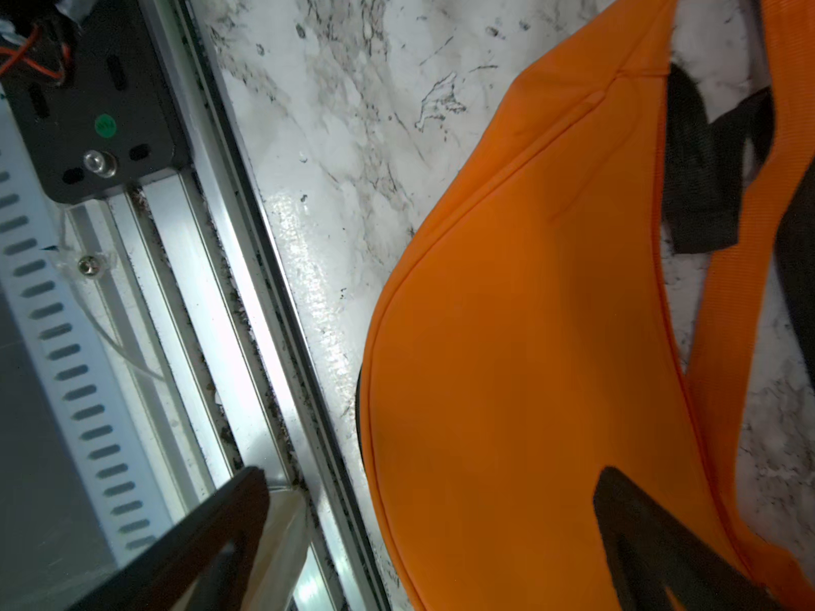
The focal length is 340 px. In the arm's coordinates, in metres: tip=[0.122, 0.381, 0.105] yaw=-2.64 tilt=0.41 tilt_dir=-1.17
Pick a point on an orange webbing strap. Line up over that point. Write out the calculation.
Orange webbing strap: at (804, 28)
Going straight down, the gripper lands at: (430, 407)
Error right in the picture: about 0.165 m
Error up in the picture: about 0.159 m
Picture right, in the arm's axes = (cos(yaw), sin(yaw)) = (cos(-2.64), sin(-2.64)) = (-0.877, -0.481)
Picture up, in the arm's axes = (-sin(yaw), cos(yaw)) = (0.481, -0.877)
Move = error right * picture right + error up * picture up = 0.165 * (-0.877, -0.481) + 0.159 * (0.481, -0.877) = (-0.068, -0.219) m
Goal = tip + move = (0.122, 0.381) + (-0.068, -0.219) = (0.054, 0.162) m
Distance to move = sqrt((-0.068)^2 + (-0.219)^2) = 0.229 m
Lined up to begin with (within 0.02 m)? 0.229 >= 0.02, so no
